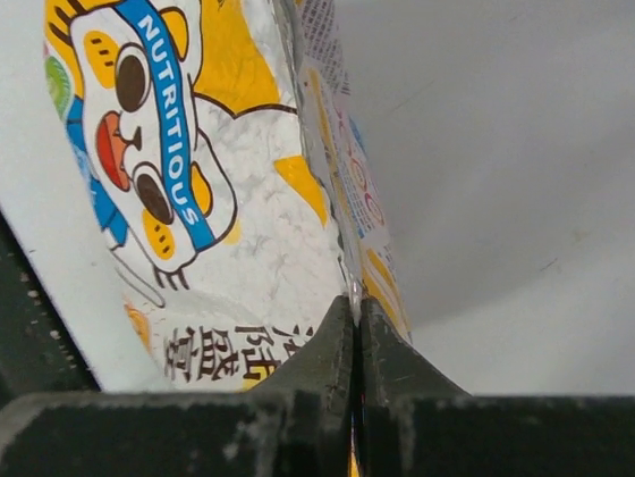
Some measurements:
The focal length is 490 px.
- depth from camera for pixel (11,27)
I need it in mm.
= 371
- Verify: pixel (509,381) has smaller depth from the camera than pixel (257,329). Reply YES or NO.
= NO.
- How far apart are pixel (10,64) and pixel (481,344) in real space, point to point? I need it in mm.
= 436
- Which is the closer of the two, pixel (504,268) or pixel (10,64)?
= pixel (10,64)
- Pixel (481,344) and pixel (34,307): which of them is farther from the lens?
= pixel (481,344)
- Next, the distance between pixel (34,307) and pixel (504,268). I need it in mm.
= 384
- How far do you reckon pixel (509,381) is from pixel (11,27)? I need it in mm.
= 494
